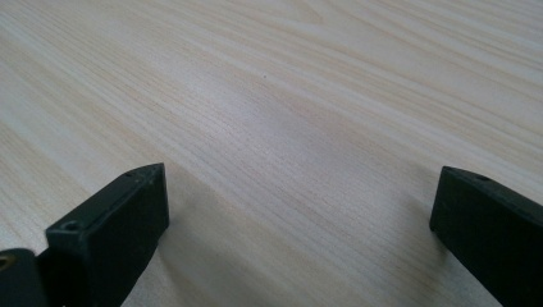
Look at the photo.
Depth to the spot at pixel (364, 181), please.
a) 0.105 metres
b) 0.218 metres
a
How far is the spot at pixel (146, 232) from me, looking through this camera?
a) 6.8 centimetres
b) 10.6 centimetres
a
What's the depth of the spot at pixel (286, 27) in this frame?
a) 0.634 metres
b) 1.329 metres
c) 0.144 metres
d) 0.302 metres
c
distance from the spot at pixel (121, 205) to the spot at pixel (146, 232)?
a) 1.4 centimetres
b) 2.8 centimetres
a
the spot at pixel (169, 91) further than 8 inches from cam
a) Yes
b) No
b
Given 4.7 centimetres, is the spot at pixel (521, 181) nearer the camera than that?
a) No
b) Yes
a
